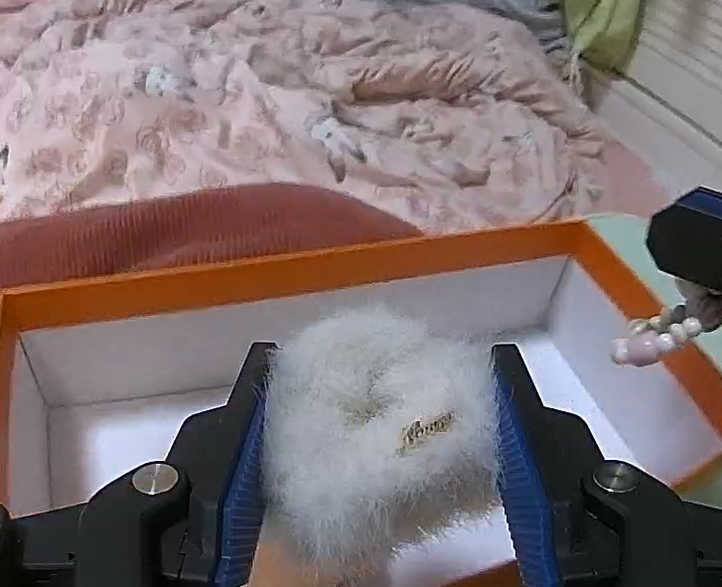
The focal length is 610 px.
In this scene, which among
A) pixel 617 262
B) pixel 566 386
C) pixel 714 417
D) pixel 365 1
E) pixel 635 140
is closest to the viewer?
pixel 714 417

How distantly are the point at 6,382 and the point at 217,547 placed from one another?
0.453ft

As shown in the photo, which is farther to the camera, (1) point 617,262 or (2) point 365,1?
(2) point 365,1

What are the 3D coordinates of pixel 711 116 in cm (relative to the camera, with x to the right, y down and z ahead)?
(55.0, -26.1, 81.2)

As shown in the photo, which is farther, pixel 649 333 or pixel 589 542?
pixel 649 333

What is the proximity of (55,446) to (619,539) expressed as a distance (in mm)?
212

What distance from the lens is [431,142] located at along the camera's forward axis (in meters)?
0.79

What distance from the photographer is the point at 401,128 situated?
805 mm

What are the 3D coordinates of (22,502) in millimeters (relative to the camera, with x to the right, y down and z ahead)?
(-104, 68, 161)

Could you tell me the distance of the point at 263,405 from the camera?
10.6 centimetres

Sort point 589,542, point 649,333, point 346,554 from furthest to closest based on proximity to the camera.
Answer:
point 649,333 → point 346,554 → point 589,542

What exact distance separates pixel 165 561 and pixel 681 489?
16.5cm

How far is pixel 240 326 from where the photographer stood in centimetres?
22.8

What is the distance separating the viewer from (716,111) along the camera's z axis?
0.80 m

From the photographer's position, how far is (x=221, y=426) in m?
0.09

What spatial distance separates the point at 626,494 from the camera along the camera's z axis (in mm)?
75

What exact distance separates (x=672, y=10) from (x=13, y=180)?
0.98 metres

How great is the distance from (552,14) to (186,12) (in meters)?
0.68

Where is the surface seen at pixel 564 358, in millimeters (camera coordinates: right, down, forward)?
(98, 33, 284)

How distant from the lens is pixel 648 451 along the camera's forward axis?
22.8 cm

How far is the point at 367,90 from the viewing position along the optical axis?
2.848ft

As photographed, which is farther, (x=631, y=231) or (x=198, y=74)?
(x=198, y=74)

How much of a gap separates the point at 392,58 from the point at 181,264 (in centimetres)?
68.3
